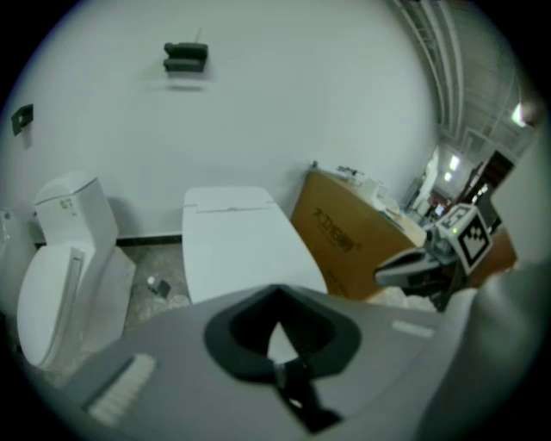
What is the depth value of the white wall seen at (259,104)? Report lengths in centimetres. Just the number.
49.7
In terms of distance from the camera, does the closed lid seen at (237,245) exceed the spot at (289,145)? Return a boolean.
False
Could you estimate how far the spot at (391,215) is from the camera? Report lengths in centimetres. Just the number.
62.2
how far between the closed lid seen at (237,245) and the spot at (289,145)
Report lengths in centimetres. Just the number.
65.0
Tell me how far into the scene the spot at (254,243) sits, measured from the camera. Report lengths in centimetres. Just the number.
39.9
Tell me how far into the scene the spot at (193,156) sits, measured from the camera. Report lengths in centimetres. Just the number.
53.3
